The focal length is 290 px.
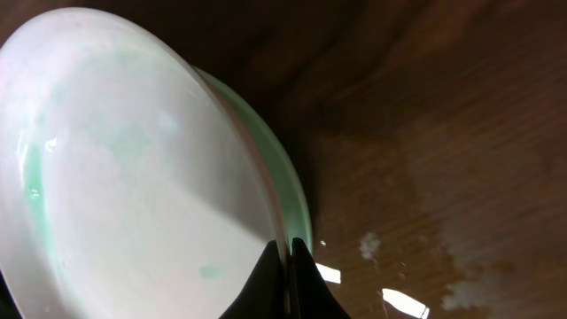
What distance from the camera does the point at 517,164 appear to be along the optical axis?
134 mm

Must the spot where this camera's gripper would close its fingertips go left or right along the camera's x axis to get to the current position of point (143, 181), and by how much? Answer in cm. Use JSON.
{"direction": "left", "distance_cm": 7.9}

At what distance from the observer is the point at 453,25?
127 mm

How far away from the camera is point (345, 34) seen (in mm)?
136

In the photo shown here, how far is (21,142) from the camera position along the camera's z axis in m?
0.168

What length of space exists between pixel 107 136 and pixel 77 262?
0.091 meters

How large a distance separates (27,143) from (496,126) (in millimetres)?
253

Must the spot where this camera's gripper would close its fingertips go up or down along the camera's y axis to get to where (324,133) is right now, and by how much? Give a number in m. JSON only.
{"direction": "up", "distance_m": 0.048}

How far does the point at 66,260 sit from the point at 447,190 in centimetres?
23.3

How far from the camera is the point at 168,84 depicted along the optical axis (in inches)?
5.56

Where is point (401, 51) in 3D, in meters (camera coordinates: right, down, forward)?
(0.056, -0.049, 0.133)

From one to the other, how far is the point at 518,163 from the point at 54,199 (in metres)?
0.258

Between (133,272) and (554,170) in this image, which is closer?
(554,170)

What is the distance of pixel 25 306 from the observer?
0.603ft

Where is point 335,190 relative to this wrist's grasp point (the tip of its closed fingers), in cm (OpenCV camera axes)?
(2.9, -1.8, 5.8)

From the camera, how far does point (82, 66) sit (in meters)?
0.148

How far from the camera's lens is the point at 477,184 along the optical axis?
0.139 m

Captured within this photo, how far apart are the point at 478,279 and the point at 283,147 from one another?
0.123 metres

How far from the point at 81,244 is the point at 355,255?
0.170m

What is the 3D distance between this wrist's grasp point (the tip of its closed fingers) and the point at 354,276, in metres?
0.084

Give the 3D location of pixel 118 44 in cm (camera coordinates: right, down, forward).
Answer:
(-7.9, -5.5, 13.9)

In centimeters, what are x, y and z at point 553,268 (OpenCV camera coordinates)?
(13.4, 5.4, 14.0)

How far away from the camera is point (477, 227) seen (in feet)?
0.469
